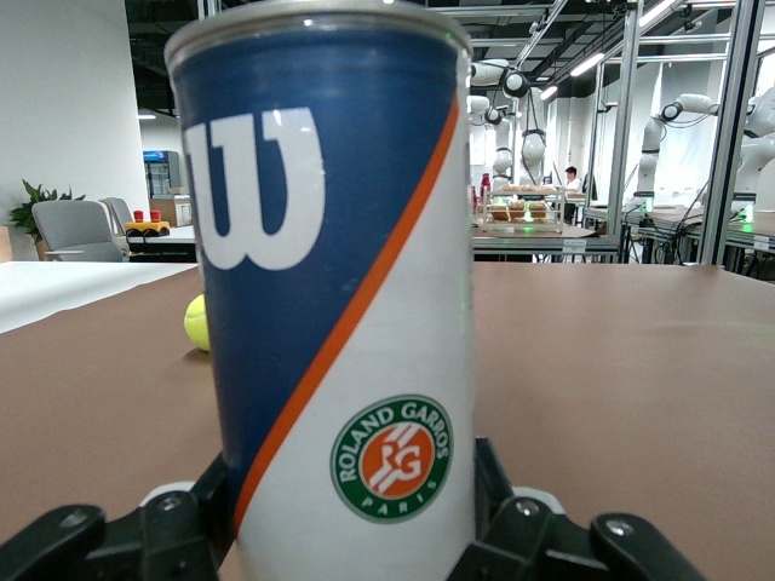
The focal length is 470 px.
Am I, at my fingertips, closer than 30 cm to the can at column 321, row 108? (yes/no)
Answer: yes
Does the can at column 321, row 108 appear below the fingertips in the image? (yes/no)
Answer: no
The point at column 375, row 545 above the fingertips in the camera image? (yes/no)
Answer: no
